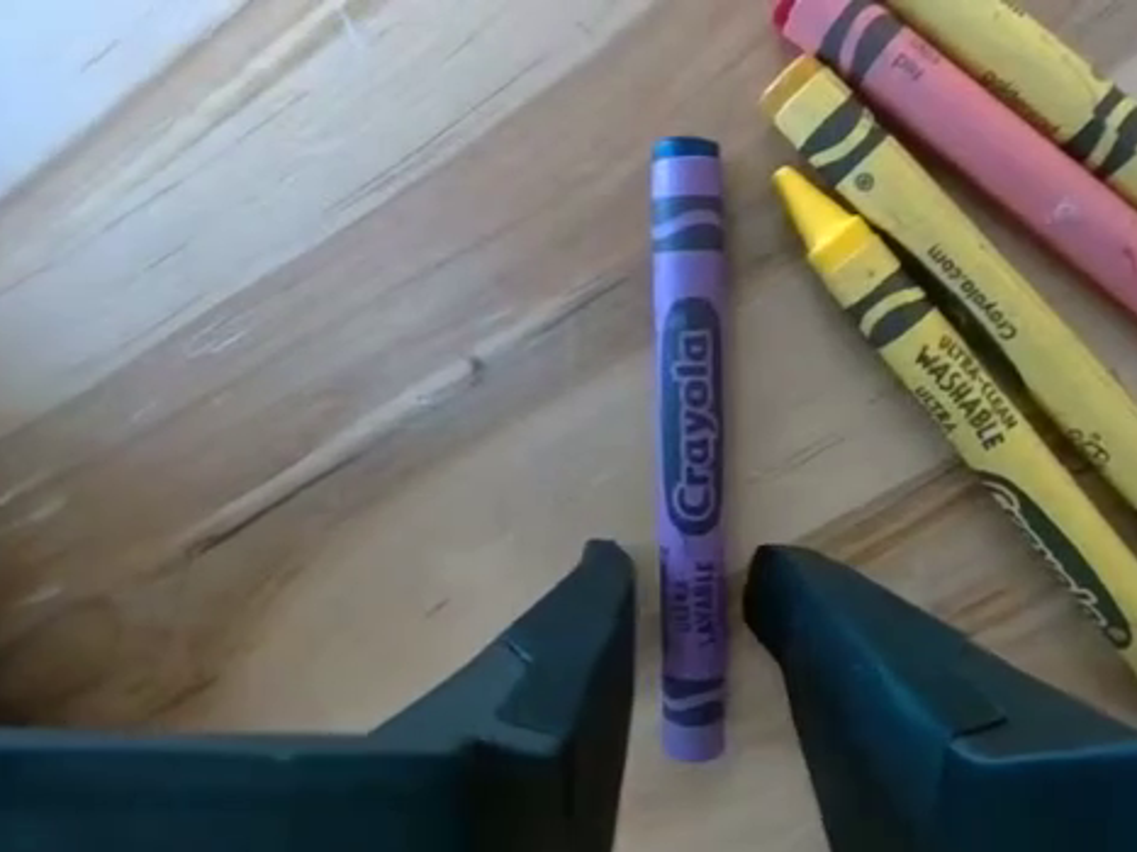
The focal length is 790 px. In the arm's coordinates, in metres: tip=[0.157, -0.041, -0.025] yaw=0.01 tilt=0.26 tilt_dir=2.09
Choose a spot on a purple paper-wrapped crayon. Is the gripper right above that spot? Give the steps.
Purple paper-wrapped crayon: at (690, 439)
Going straight down, the gripper lands at: (718, 582)
Offset right in the image: about -0.004 m
Offset up in the image: about 0.022 m
Image right, in the arm's axes = (cos(yaw), sin(yaw)) = (cos(0.01), sin(0.01)) = (1.000, 0.010)
Image up, in the arm's axes = (-sin(yaw), cos(yaw)) = (-0.010, 1.000)
Move = offset right * image right + offset up * image up = -0.004 * (1.000, 0.010) + 0.022 * (-0.010, 1.000) = (-0.004, 0.022) m
New position = tip + move = (0.157, -0.041) + (-0.004, 0.022) = (0.153, -0.019) m
Length of the move = sqrt((-0.004)^2 + 0.022^2) = 0.022 m
Lined up (within 0.02 m)? 0.022 >= 0.02, so no
